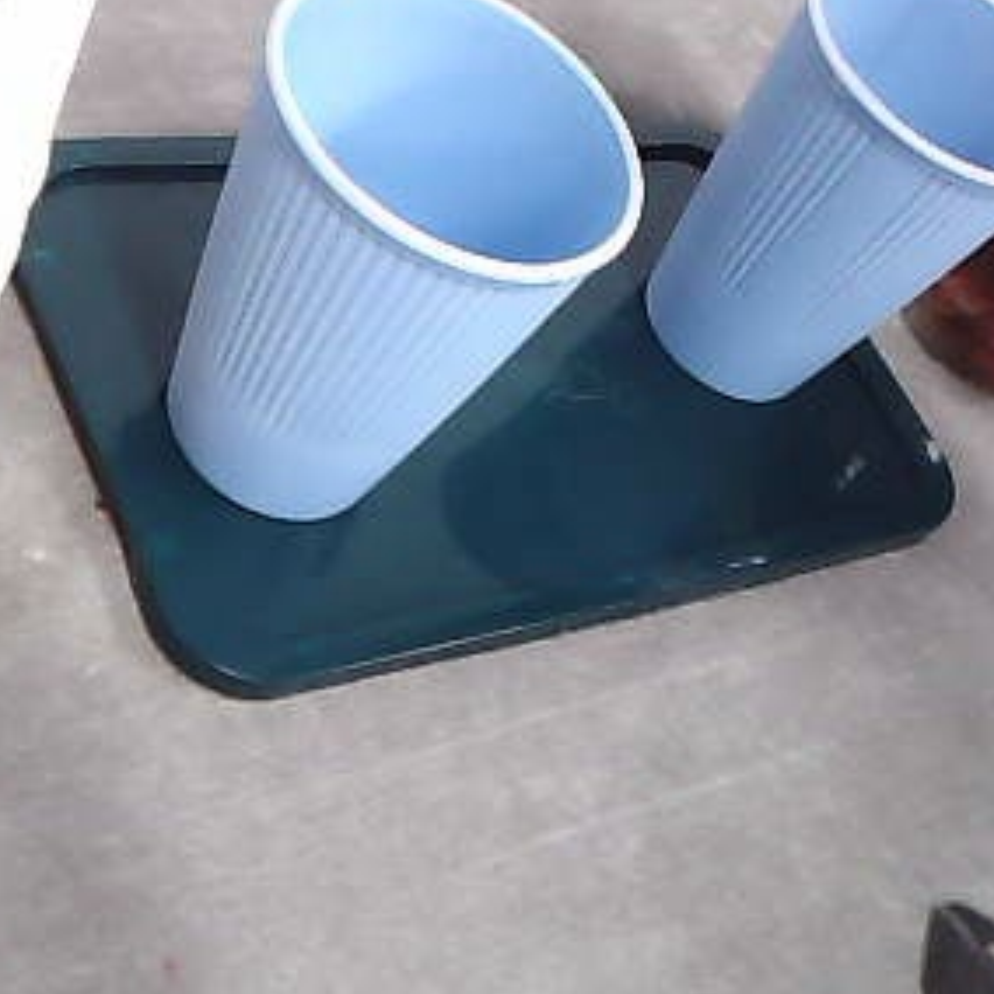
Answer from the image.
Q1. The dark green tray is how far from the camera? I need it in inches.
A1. ~17.2 inches

